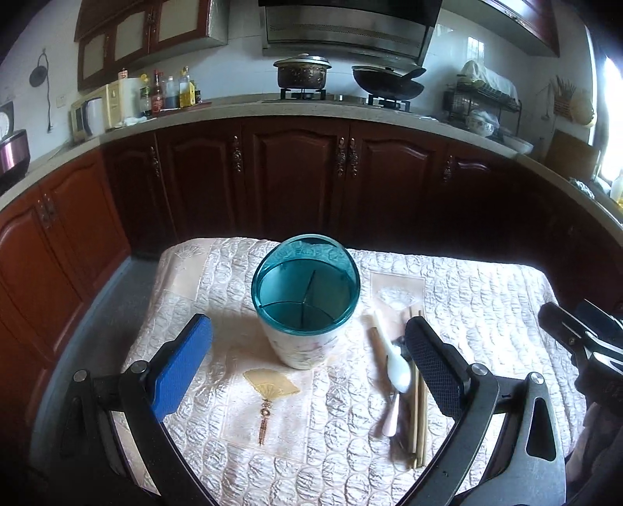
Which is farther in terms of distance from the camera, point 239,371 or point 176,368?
point 239,371

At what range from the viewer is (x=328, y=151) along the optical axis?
0.840 m

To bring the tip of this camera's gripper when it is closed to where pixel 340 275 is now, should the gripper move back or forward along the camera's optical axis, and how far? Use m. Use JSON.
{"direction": "forward", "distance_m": 0.160}

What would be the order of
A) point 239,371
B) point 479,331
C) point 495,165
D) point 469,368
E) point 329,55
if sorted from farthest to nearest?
point 329,55 > point 495,165 > point 479,331 > point 239,371 > point 469,368

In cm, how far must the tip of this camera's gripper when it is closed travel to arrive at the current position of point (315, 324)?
14.1

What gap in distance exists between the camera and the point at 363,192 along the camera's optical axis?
3.053 feet

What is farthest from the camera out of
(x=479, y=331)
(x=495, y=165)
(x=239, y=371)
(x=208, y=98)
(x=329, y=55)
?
(x=208, y=98)

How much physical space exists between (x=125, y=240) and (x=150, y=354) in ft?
3.949

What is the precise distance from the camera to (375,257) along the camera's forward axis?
0.419 meters

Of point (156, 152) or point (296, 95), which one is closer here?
point (156, 152)

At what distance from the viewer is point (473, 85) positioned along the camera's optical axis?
815mm

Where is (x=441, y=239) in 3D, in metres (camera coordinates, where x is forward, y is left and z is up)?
(1.028, -0.640, 0.074)

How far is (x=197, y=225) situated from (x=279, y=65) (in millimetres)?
835

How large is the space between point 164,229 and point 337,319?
3.806 feet

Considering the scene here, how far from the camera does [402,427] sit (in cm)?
22.9

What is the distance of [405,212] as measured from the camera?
967 millimetres

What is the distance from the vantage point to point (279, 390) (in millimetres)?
274

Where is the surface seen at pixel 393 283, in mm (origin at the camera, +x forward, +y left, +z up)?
(400, -149, -50)

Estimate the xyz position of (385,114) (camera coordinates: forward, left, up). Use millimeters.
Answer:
(717, -274, 497)

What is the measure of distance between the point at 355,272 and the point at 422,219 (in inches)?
33.82

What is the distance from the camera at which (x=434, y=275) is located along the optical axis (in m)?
0.398

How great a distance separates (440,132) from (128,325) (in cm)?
159.0

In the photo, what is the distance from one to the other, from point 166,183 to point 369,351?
1.059m

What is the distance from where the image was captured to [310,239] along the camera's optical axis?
30.0cm

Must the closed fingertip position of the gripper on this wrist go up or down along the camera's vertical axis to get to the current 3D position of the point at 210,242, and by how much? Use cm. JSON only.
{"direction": "up", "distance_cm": 5.8}

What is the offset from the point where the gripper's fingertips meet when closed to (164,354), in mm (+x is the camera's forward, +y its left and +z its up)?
(-54, 56, -4)

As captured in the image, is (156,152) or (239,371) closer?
(239,371)
